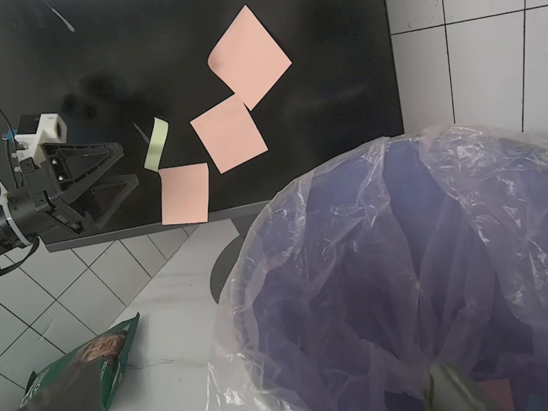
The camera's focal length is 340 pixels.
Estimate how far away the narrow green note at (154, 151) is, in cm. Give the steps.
Physical size ~ 7.4 cm
Edges: (150, 169), (162, 120)
Size in pixels = sqrt((162 - 150)**2 + (169 - 120)**2) = 50 px
Distance = focal length * physical size / size in pixels = 340 * 7.4 / 50 = 50.3 cm
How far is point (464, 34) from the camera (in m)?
0.407
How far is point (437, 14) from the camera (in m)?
0.411
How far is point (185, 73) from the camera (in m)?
0.412
